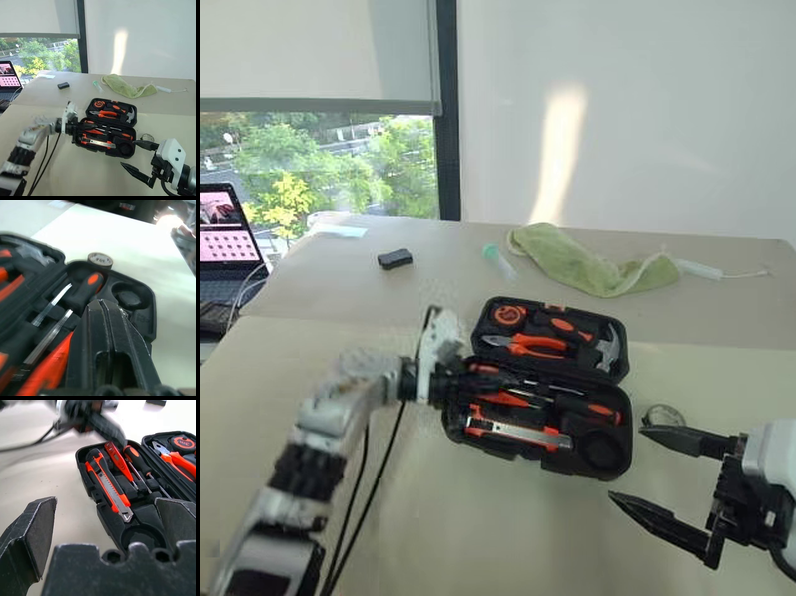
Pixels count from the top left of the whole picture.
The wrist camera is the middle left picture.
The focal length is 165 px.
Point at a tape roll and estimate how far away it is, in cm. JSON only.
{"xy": [100, 260], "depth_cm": 29.2}
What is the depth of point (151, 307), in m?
0.208
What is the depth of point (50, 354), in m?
0.137
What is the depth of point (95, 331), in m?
0.062
